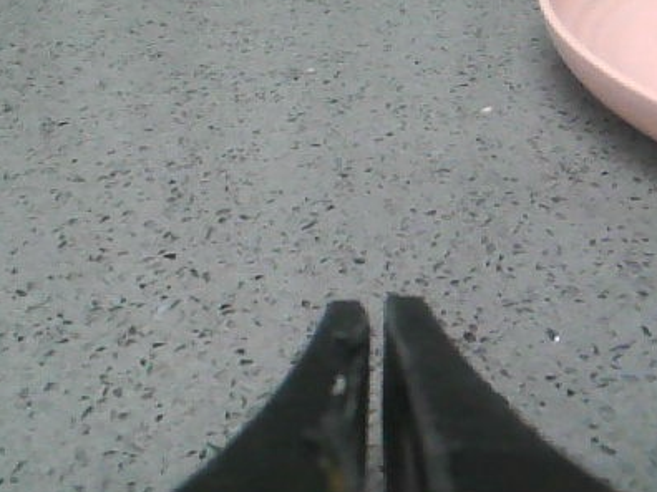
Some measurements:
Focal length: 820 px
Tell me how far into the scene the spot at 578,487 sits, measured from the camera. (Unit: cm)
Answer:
6.7cm
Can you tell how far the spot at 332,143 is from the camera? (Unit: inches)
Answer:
9.5in
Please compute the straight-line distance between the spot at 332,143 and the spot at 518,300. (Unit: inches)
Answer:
3.1in
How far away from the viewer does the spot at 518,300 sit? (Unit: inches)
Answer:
7.4in
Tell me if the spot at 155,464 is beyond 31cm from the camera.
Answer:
nope
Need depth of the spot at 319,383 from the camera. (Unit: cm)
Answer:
8.8cm
